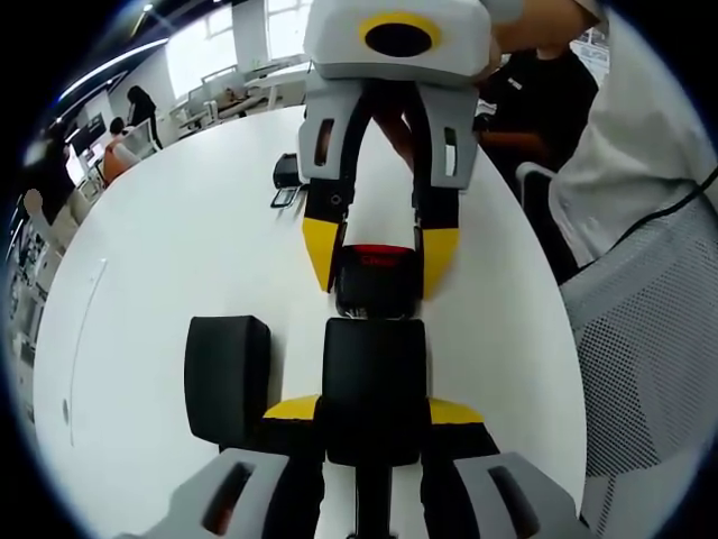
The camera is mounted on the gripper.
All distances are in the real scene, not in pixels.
From the point at (480, 312) to the point at (248, 320) it is 6 inches.
From the point at (506, 250) to the point at (247, 239) it is 9 inches.
From the point at (528, 241) to the point at (294, 107) it is 22 inches.
